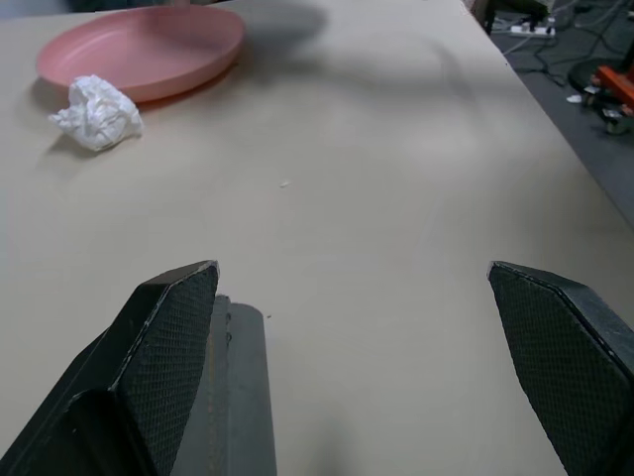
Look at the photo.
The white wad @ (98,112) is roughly 5.3 centimeters across.
